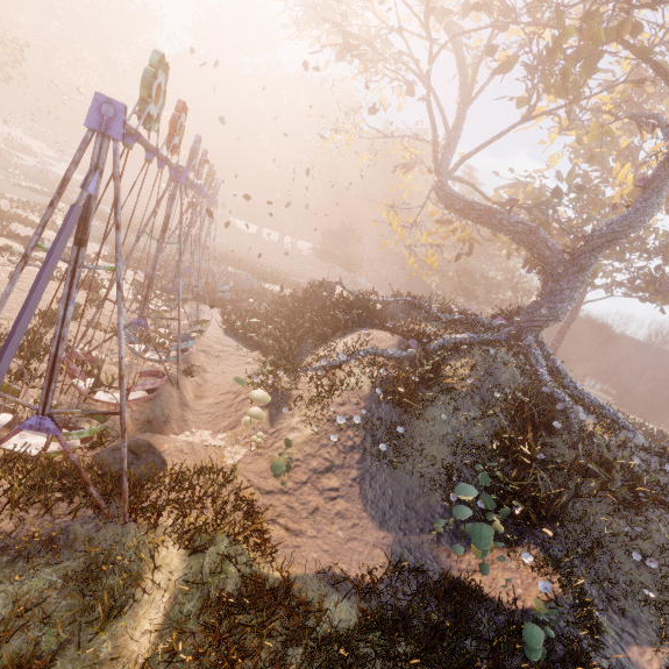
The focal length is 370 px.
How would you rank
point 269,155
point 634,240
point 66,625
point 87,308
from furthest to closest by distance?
point 269,155 → point 634,240 → point 87,308 → point 66,625

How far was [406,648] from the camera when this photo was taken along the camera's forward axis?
242 inches

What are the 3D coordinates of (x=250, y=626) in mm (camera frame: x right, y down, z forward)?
(-1319, 4610, 5694)

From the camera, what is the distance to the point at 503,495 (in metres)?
10.4

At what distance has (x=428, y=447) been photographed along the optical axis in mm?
11383

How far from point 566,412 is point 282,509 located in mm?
10004

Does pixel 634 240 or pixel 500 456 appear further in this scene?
pixel 634 240

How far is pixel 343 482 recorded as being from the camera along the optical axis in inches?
393

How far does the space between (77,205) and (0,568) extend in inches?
206

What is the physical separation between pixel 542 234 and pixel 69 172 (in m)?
18.0

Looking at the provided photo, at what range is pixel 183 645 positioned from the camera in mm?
5278

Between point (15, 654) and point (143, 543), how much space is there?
6.45ft

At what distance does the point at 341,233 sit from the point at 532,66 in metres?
33.0

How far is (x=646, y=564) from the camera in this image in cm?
919

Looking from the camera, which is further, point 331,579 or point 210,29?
point 210,29

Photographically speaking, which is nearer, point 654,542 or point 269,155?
point 654,542

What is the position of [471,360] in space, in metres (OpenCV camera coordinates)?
(5.40, 1.04, 14.66)

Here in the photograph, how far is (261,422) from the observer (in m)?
11.2

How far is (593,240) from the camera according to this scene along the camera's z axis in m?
15.7

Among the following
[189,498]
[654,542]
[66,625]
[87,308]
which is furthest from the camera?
[87,308]

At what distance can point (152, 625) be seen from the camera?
5107 millimetres

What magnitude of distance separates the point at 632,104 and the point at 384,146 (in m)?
32.6

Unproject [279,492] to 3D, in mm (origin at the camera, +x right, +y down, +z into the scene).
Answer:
(-1390, 4042, 9314)
